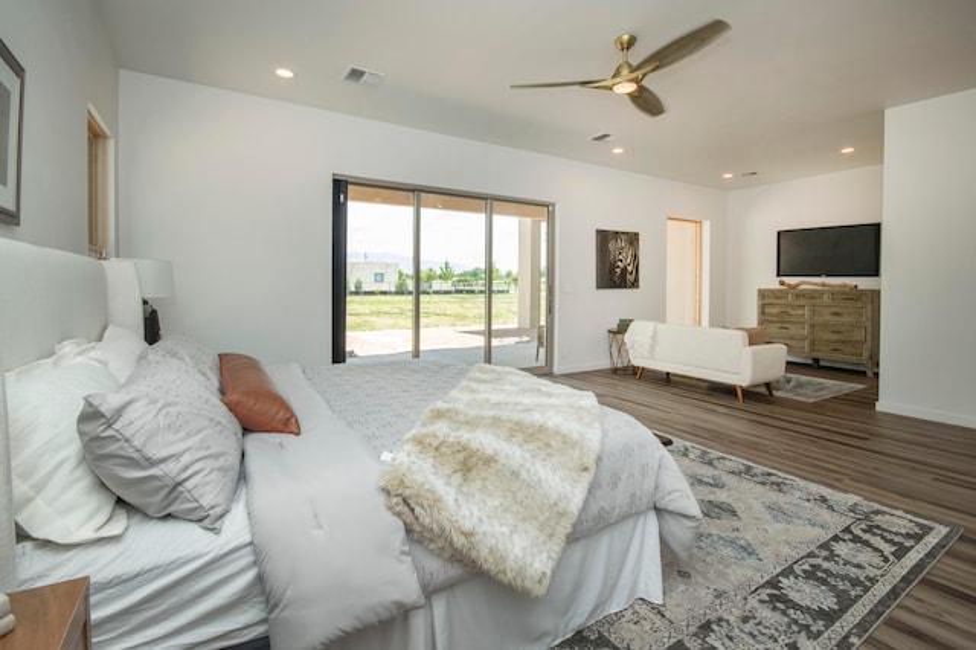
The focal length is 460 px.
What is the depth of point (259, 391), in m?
1.613
